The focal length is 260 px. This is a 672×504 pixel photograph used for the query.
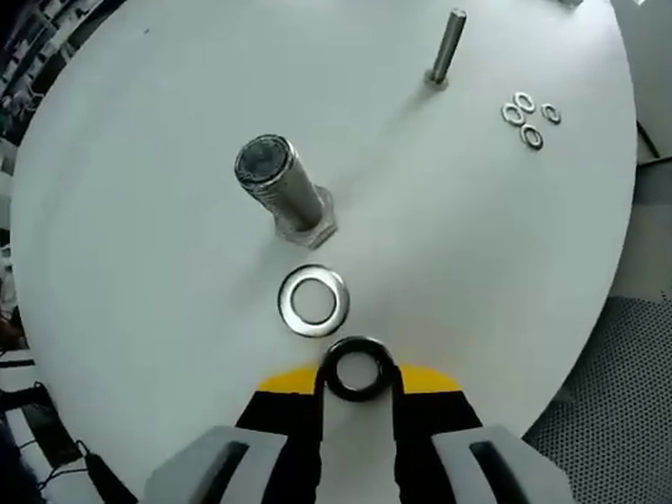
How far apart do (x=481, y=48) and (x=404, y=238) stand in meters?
0.185

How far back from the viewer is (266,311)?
0.443ft

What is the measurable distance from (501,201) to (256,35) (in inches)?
9.26

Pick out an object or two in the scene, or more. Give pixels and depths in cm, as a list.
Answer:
- silver washer (313, 300): 13.4 cm
- thick threaded stud (278, 181): 7.4 cm
- dark washer (355, 369): 12.7 cm
- thin stud (446, 46): 10.6 cm
- white round table (162, 109): 16.4 cm

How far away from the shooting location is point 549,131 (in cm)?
13.2

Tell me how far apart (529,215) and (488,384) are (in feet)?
0.341

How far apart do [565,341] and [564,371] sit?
2.2 centimetres

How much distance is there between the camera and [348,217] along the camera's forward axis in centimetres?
13.7

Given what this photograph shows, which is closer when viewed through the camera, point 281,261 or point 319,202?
point 319,202

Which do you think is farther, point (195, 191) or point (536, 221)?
point (195, 191)

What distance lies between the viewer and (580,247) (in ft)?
0.395

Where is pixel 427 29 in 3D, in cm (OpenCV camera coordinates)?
(7.2, -18.6, 15.2)

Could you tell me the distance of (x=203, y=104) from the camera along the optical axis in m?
0.158

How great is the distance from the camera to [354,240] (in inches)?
5.32

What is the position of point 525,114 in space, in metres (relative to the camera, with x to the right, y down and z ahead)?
(0.135, -0.101, 0.135)

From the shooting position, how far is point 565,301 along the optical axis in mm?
118

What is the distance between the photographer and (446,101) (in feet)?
0.462
